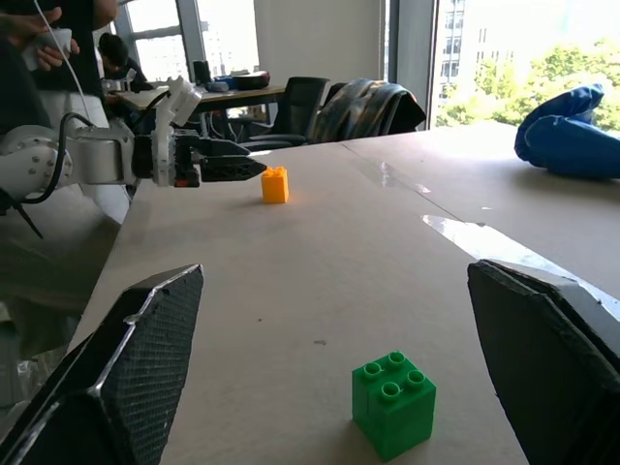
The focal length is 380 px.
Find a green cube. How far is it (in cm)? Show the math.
Position in the image: (392, 392)
Edge pixels: (371, 362), (417, 443)
Apparent size = sqrt((417 - 371)^2 + (443 - 362)^2) = 93 px
Physical size ≈ 4.7 cm
Distance = focal length * physical size / apparent size = 380 * 4.7 / 93 = 19.2 cm
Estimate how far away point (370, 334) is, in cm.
27.3
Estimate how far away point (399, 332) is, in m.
0.272
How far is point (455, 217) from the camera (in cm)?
43.2
